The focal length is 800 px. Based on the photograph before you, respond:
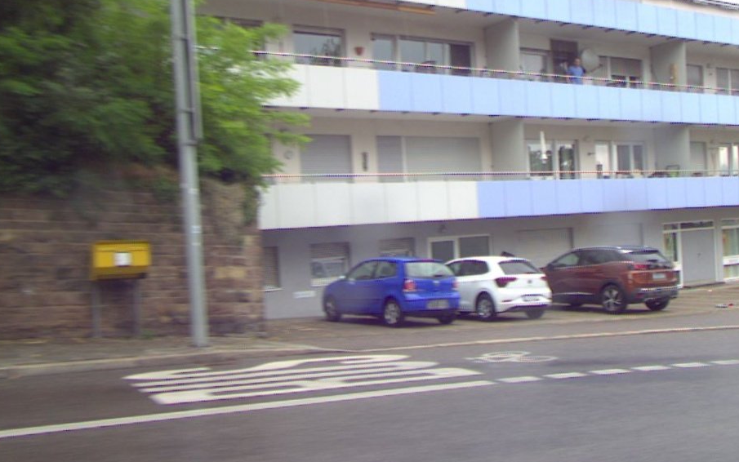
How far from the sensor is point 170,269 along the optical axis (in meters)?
13.5

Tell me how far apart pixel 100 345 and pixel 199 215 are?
3681 millimetres

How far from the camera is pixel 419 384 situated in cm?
876

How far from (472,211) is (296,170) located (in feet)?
16.5

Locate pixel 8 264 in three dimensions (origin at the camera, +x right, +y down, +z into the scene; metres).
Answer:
(-5.46, 0.48, 12.19)

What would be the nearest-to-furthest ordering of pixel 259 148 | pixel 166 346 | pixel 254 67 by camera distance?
pixel 166 346, pixel 259 148, pixel 254 67

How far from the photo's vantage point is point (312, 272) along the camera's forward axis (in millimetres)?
21367

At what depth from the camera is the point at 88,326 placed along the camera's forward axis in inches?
499

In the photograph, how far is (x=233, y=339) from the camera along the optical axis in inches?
451

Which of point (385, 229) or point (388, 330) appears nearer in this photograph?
point (388, 330)

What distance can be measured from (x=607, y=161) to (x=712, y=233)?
6.16m

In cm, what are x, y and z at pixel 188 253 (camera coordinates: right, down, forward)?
(-258, 32, 1146)

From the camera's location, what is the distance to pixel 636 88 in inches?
1027

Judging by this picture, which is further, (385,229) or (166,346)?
(385,229)

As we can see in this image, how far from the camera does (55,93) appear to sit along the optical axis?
12.0 m

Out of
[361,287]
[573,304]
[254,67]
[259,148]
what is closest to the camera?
[259,148]

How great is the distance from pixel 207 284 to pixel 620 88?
16.8 m

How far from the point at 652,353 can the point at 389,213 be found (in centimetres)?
1022

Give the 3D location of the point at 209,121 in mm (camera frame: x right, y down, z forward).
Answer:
(-2950, -1944, 14902)

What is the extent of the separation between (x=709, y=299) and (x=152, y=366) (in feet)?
54.7

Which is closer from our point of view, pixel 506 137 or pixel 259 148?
pixel 259 148

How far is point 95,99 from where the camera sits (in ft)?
39.0

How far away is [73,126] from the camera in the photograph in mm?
12565
